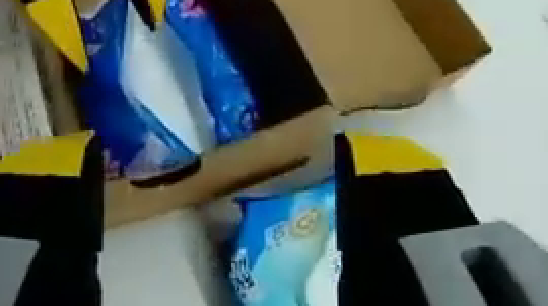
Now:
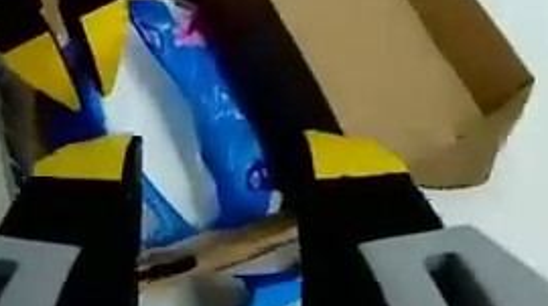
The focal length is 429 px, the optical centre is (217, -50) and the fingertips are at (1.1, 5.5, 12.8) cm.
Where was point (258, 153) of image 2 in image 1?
[249, 100]
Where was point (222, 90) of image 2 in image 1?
[220, 51]
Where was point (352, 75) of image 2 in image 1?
[330, 42]
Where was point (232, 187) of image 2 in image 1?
[228, 126]
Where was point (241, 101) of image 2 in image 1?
[236, 60]
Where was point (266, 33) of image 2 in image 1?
[258, 7]
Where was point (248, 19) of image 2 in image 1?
out of view
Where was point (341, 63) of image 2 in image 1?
[321, 32]
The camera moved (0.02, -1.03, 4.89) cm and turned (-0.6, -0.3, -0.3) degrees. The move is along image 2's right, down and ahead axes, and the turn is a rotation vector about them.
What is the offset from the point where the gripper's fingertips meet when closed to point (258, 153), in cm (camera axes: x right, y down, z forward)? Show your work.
Match in image 1: (249, 100)
Lens distortion: too large to triangulate
Depth ≈ 17.0 cm
Right of the camera ≈ 1.8 cm
Down from the camera ≈ 8.8 cm
From the fingertips = (right, down, depth) - fingertips = (1.8, 8.8, 17.0) - (1.1, 5.5, 12.8) = (0.7, 3.3, 4.2) cm
Would the fingertips close on that exact spot? no
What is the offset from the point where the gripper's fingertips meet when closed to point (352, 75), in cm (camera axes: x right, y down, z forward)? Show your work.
Match in image 1: (330, 42)
Lens distortion: too large to triangulate
Depth ≈ 16.4 cm
Right of the camera ≈ 5.5 cm
Down from the camera ≈ 5.2 cm
From the fingertips = (right, down, depth) - fingertips = (5.5, 5.2, 16.4) - (1.1, 5.5, 12.8) = (4.4, -0.3, 3.6) cm
Would the fingertips close on that exact spot? no
